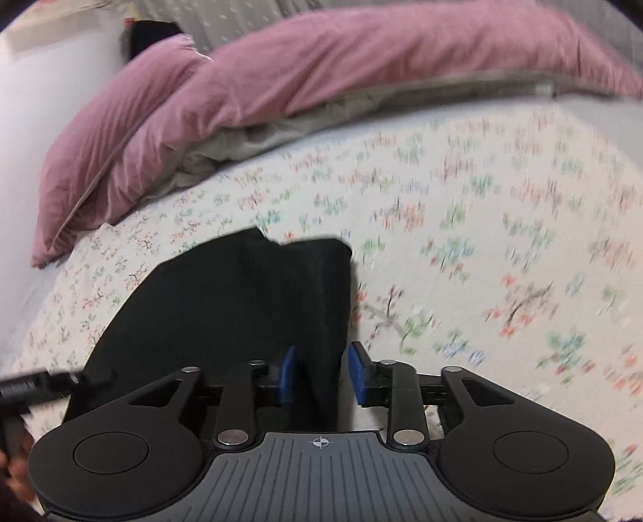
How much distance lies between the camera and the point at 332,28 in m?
0.426

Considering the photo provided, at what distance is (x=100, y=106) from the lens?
48.6 centimetres

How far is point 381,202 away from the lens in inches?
11.76

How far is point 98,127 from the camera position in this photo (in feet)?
1.596

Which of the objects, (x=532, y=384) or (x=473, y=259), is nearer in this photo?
(x=532, y=384)

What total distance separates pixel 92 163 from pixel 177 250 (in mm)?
442

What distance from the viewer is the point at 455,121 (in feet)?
1.274

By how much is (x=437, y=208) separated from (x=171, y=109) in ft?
1.683

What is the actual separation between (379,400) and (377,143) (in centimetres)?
39.6

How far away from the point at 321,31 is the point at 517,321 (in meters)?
0.575

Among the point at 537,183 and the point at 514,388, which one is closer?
the point at 514,388

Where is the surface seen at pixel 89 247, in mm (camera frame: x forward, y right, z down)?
(557, -565, -75)

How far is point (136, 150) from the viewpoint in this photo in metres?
0.510

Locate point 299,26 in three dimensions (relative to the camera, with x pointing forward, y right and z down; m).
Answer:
(0.453, -0.049, -0.519)

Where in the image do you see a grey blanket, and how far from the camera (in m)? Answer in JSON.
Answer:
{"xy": [257, 141], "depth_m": 0.498}

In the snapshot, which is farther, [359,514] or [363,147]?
[363,147]

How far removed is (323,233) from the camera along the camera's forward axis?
0.290m

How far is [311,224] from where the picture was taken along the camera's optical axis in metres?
0.308
